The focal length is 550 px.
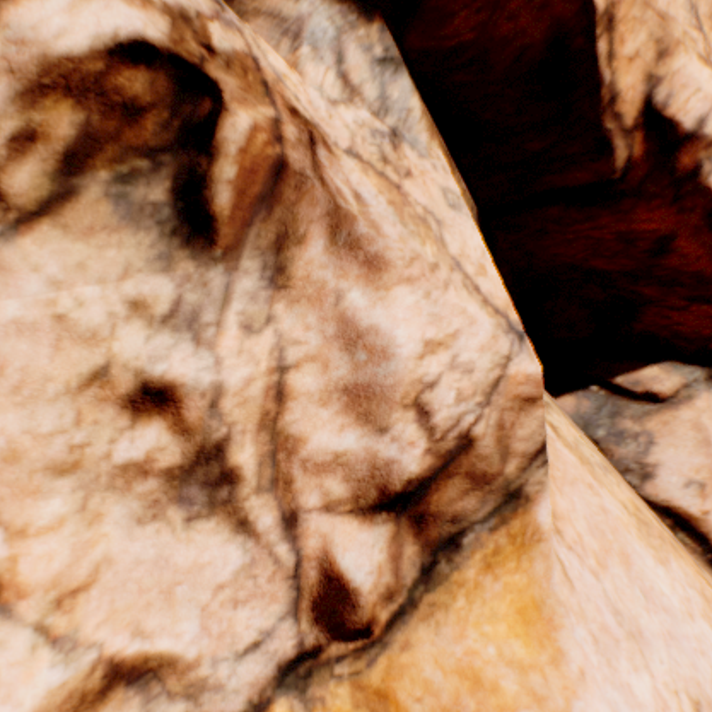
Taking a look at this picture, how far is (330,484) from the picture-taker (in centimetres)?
489

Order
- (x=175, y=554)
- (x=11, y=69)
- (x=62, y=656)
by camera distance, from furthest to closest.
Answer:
(x=175, y=554) > (x=62, y=656) > (x=11, y=69)

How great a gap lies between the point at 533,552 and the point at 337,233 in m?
3.63

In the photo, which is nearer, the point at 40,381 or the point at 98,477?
the point at 40,381

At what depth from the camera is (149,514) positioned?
14.2 ft

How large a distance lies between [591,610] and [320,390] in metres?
3.51

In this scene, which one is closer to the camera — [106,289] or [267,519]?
[106,289]

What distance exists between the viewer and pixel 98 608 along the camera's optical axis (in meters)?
4.12

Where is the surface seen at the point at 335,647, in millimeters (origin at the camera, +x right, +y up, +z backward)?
(-217, -2720, -5067)

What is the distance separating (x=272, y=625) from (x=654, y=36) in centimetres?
724

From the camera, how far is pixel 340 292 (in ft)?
15.6

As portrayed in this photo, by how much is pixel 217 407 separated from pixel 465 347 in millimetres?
2393

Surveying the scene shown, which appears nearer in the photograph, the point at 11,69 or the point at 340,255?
the point at 11,69

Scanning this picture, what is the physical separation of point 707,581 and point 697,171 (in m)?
5.56

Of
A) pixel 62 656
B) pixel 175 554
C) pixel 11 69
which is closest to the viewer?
pixel 11 69

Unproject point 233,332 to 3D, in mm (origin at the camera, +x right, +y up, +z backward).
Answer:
(-1033, 195, -4420)

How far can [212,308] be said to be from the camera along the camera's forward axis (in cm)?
434

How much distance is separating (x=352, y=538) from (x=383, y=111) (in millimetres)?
4276

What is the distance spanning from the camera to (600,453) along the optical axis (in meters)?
9.05

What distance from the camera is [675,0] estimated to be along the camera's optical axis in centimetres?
666

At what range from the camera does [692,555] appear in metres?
9.19

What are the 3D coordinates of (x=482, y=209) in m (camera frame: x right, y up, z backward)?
(1.68, 2.01, -7.70)

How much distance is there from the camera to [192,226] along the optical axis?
4.09 meters
